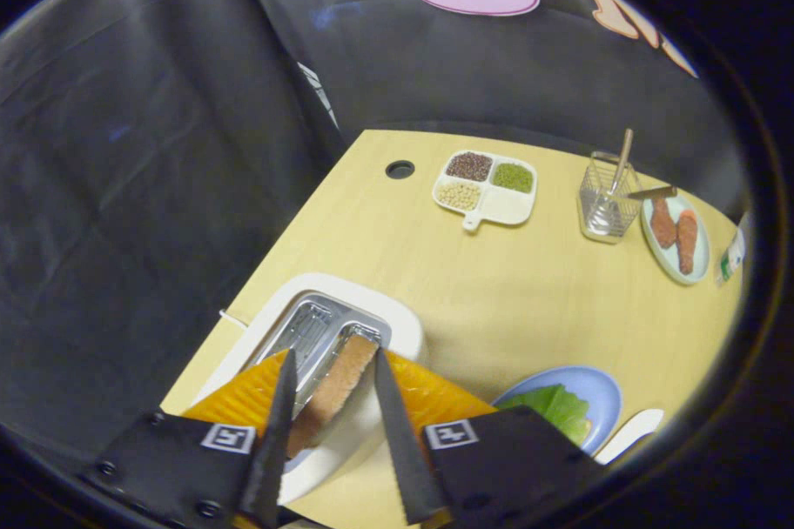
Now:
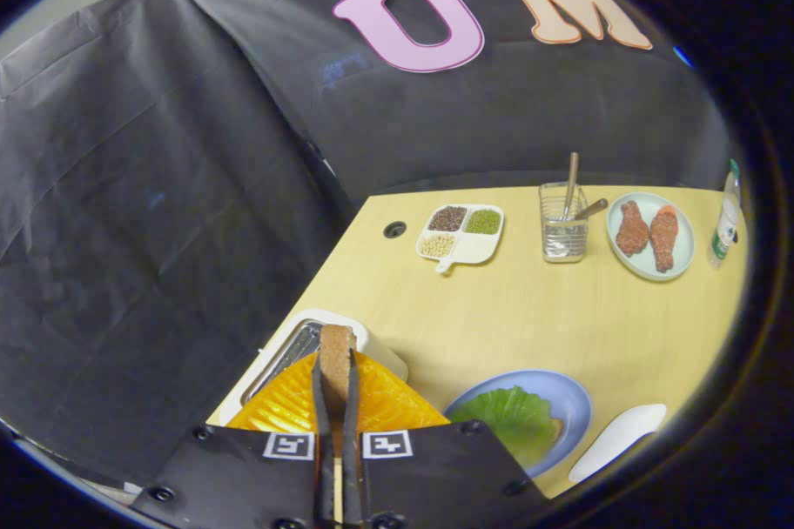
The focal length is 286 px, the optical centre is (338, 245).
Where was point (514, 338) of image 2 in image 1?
[552, 321]
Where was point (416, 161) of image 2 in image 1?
[429, 98]
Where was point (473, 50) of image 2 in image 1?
[523, 5]
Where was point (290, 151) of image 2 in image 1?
[276, 70]
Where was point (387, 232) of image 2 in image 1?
[390, 172]
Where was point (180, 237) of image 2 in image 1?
[129, 165]
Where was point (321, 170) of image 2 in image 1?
[309, 94]
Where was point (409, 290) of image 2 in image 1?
[424, 246]
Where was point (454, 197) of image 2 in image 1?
[475, 144]
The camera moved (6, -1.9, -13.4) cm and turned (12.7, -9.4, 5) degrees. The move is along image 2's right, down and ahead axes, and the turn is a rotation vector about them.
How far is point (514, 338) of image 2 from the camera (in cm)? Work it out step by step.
Same point in image 1: (552, 321)
Lens distortion: too large to triangulate
Estimated depth ≈ 32.1 cm
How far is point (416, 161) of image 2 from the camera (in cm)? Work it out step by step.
Same point in image 1: (429, 98)
Lens distortion: too large to triangulate
Estimated depth ≈ 70.3 cm
